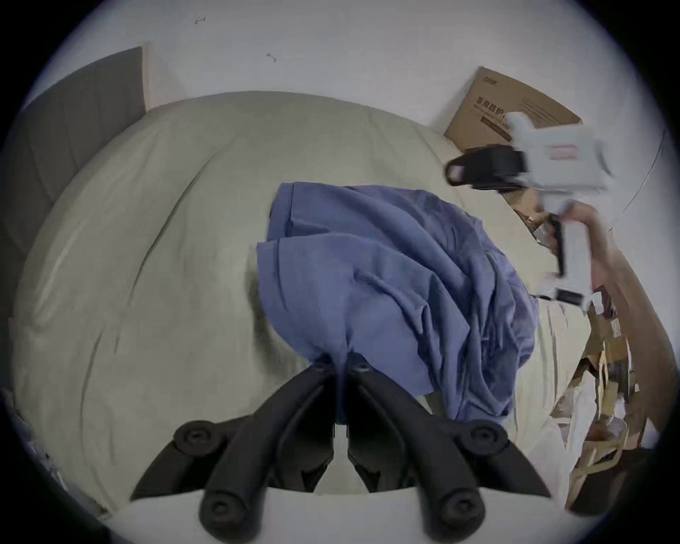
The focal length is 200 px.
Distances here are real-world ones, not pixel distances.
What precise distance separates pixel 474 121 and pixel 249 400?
46.58 inches

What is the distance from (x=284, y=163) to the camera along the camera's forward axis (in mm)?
275

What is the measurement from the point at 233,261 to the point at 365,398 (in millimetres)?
163

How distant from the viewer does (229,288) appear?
0.526 feet

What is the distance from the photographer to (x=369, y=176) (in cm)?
30.9

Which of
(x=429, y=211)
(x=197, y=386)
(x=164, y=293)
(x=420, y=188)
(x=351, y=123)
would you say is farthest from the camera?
(x=351, y=123)

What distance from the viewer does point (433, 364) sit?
6.26 inches

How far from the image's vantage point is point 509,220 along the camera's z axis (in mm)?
437

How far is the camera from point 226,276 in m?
0.165

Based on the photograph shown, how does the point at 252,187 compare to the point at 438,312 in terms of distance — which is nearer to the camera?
the point at 438,312

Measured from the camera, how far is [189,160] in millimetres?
236

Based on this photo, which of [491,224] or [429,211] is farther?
[491,224]

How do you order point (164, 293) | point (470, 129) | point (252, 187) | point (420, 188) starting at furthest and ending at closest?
point (470, 129) > point (420, 188) > point (252, 187) > point (164, 293)

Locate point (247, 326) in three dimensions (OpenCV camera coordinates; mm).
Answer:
(-76, 44, 149)

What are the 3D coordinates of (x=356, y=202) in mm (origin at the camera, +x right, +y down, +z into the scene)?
(18, -82, 223)

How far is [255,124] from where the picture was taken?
34.0 cm

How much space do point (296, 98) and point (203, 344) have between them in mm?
793

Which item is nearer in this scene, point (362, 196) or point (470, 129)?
point (362, 196)

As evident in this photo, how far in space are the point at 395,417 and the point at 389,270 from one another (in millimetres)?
146

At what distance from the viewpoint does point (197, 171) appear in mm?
225

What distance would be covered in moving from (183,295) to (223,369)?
7.6 cm

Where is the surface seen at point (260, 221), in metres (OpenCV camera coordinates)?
(-0.088, -0.057, 0.206)

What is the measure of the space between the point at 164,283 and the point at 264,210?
0.444 ft
